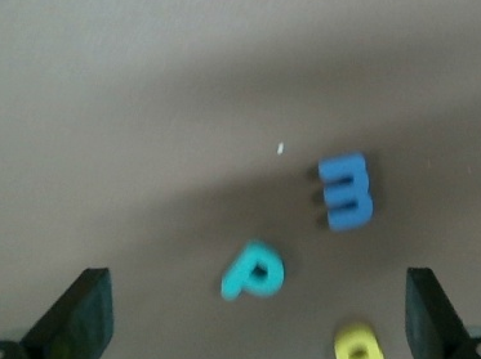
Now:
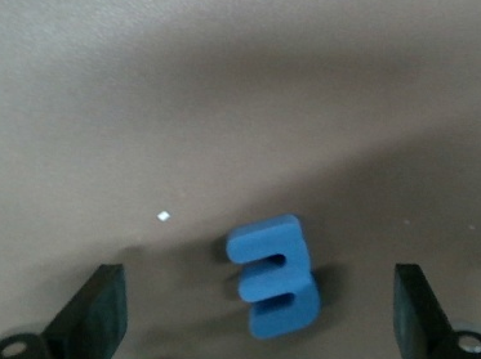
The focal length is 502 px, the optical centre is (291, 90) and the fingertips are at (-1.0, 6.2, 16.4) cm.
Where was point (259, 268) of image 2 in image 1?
[336, 185]
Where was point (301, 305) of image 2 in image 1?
[361, 210]
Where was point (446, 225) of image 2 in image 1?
[453, 167]
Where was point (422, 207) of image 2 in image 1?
[439, 154]
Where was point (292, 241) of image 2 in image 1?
[358, 169]
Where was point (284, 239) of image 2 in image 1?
[353, 168]
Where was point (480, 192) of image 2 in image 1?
[476, 147]
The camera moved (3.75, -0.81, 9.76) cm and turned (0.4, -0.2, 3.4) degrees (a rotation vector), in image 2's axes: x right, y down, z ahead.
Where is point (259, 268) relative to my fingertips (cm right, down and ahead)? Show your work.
Match in image 1: (336, 185)
Lens distortion: small
Corrected for the turn = (336, 185) rotated by (-0.4, 0.2, -3.4) degrees = (343, 186)
Shift in x = 343 − 259 = 84 px
Pixels from centre = 343 − 291 = 52 px
Depth = (focal length × move right − pixels from centre × move ahead) ÷ shift = (502 × 3.75 − 52 × 9.76) ÷ 84 = (1882.5 − 507.52) ÷ 84 = 1374.98 ÷ 84 = 16.4 cm
Right of the camera = (x − centre x) × depth ÷ focal length = (259 − 291) × 16.4 ÷ 502 = -1.0 cm
Down from the camera = (y − centre y) × depth ÷ focal length = (268 − 90) × 16.4 ÷ 502 = 5.8 cm
Offset = (right, down, depth) − fingertips = (-1.0, 5.8, 16.4) − (-1.0, 6.2, 16.4) = (0.0, -0.4, 0.0) cm
If I closed now, would that point be between the fingertips? yes
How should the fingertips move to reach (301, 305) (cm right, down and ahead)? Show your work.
Match in image 1: (361, 210)
Lens distortion: small
Corrected for the turn = (361, 210) rotated by (-0.4, 0.2, -3.4) degrees = (370, 209)
Shift in y = 209 − 305 = -96 px
Pixels from centre = 209 − 90 = 119 px
Depth = (focal length × move down − pixels from centre × move ahead) ÷ shift = (502 × (-0.81) − 119 × 9.76) ÷ (-96) = (-406.62 − 1161.44) ÷ (-96) = -1568.06 ÷ (-96) = 16.3 cm
Right of the camera = (x − centre x) × depth ÷ focal length = (301 − 291) × 16.3 ÷ 502 = 0.3 cm
Down from the camera = (y − centre y) × depth ÷ focal length = (305 − 90) × 16.3 ÷ 502 = 7.0 cm
Offset = (right, down, depth) − fingertips = (0.3, 7.0, 16.3) − (-1.0, 6.2, 16.4) = (1.3, 0.8, -0.1) cm
If I closed now, would that point be between the fingertips? yes
